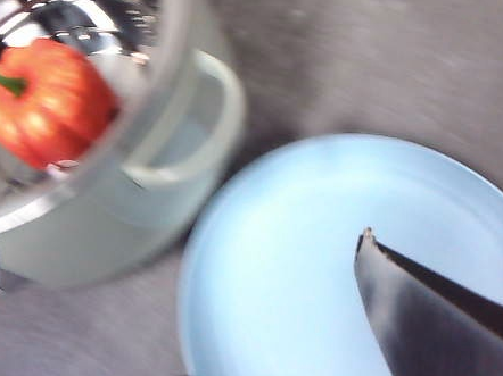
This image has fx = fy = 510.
Input: As the gripper's camera sees it, which way, up or down, to aim at the blue plate at <318, 265>?
Output: down
Input: What's the forward offset of the open steamer at <104, 208> from the fingertips along the tool axis in inches? A rough figure will do. Leave out the unit.
Output: 4
Input: How far forward, along the gripper's axis, is the blue plate at <318, 265> from the tips of the jaws in inches? A rough figure will do. Leave out the unit.
Output: 6
